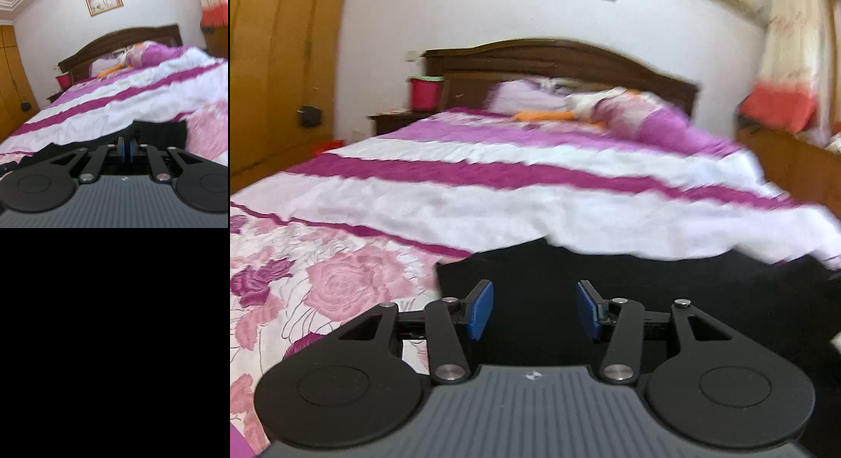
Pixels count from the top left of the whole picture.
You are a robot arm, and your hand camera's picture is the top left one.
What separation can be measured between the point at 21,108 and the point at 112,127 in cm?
246.4

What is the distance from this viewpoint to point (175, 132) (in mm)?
215

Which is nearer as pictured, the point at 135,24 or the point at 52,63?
the point at 135,24

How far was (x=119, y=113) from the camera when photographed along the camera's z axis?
380mm

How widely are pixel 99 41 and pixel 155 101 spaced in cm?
190.8

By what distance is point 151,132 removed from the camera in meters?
0.249

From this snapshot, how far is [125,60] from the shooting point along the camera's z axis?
4.447 feet

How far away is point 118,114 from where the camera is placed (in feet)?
1.227

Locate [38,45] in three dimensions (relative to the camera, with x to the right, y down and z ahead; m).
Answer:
(-1.534, -1.307, 2.004)

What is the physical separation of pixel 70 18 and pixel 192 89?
7.752ft

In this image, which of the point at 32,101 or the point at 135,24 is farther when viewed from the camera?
the point at 32,101

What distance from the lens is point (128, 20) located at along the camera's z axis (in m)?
1.689

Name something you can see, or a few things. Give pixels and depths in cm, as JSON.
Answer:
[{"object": "black garment", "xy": [158, 133], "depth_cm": 23.7}]

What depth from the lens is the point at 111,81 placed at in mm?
1030

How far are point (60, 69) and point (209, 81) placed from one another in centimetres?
236.3

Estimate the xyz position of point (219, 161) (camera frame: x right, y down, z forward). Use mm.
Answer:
(149, 71, 133)

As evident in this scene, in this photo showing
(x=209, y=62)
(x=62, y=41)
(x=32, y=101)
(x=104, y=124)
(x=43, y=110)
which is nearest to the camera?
(x=104, y=124)

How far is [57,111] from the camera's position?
2.742 ft
